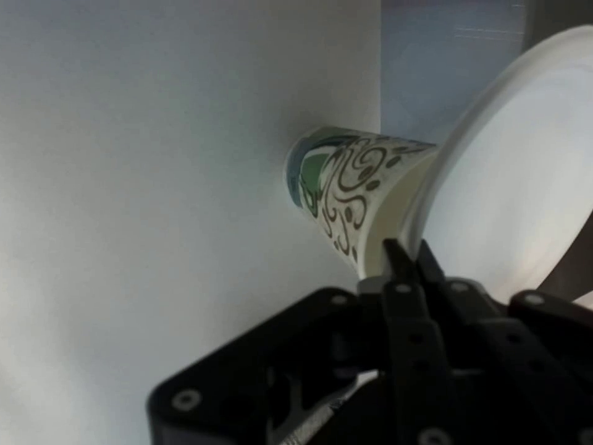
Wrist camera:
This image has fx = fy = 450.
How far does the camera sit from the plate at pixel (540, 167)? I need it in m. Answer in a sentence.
The picture puts the plate at pixel (540, 167) at a depth of 0.178 meters.
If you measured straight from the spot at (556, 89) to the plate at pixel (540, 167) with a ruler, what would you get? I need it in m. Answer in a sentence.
Between the spot at (556, 89) and the plate at pixel (540, 167), the distance is 0.037 meters.
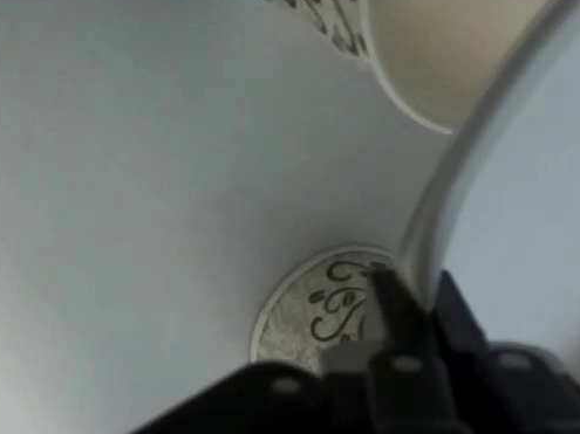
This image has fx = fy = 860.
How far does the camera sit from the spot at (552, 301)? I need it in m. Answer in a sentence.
The picture puts the spot at (552, 301) at a depth of 0.205 meters.
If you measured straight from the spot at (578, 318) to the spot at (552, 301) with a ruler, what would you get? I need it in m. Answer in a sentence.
Between the spot at (578, 318) and the spot at (552, 301), the distance is 0.013 meters.
